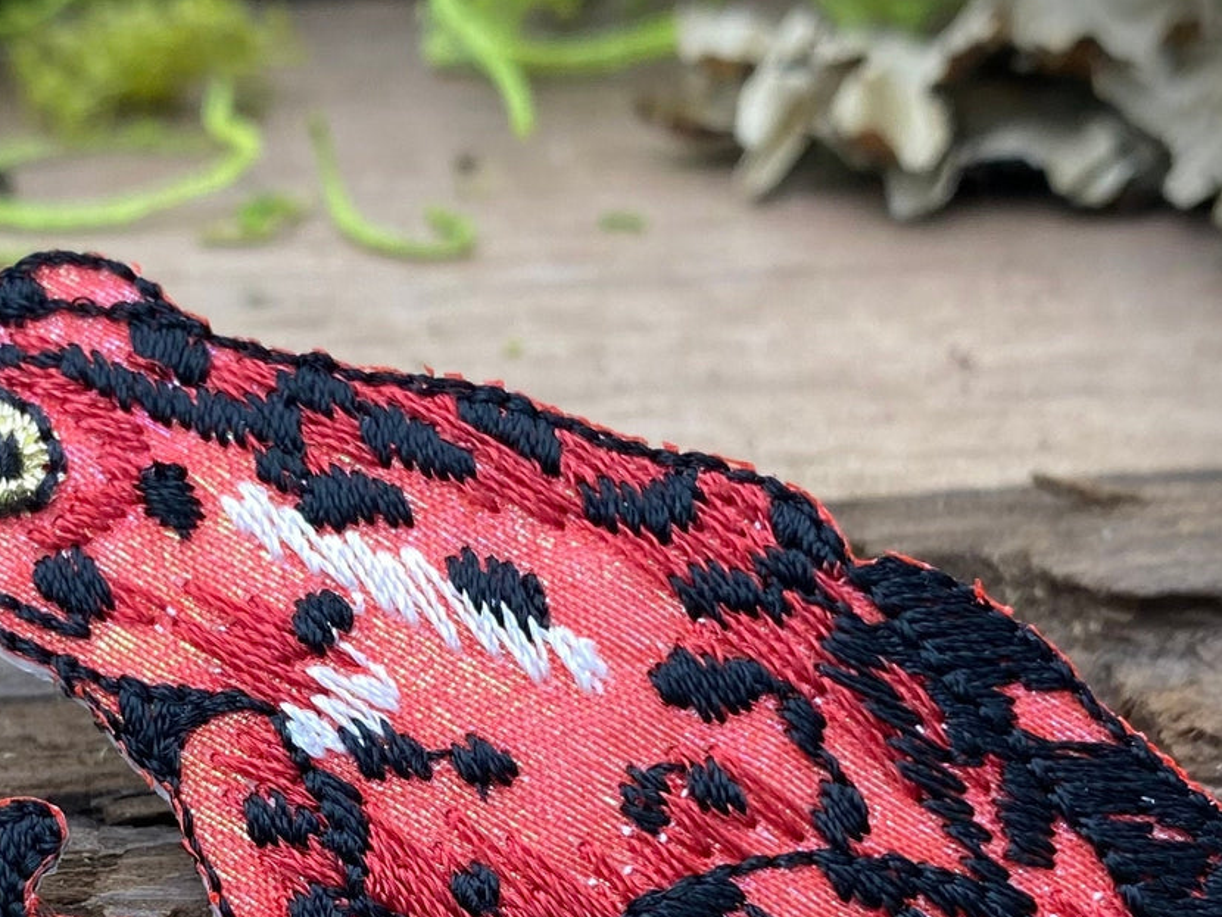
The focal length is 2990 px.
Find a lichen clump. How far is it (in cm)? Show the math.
Location: (140, 55)
Opposite edges: (16, 81), (284, 24)
Span in the image = √((284 - 16)² + (81 - 24)²) = 274 px
Real span ≈ 2.0 cm
Depth = focal length × real span / span in the image = 2990 × 2.0 / 274 = 21.8 cm
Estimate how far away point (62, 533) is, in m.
0.150
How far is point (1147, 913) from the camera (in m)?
0.147
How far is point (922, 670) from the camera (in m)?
0.150
